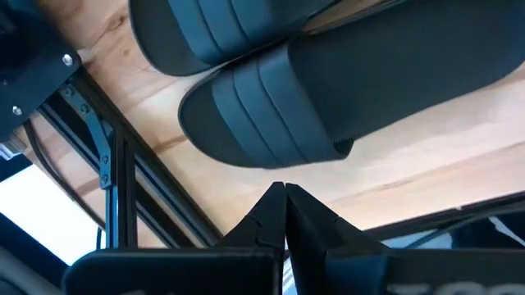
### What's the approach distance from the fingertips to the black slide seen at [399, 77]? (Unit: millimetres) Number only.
108

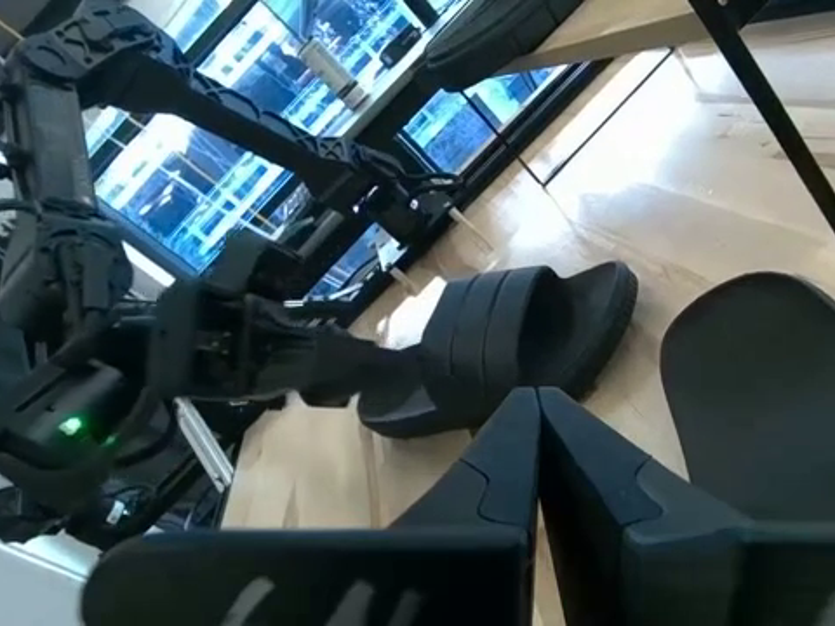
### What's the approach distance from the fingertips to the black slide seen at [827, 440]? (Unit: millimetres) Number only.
86

